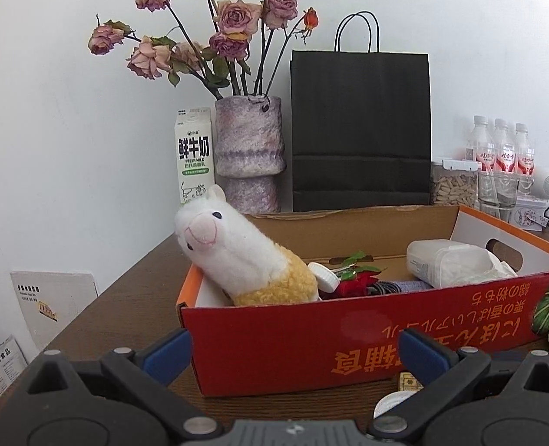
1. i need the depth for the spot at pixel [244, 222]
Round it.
23 cm
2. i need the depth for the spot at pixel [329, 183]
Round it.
57 cm
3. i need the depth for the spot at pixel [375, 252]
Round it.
41 cm
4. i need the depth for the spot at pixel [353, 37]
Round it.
59 cm
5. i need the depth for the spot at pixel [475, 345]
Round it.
19 cm
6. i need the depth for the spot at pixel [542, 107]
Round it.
57 cm
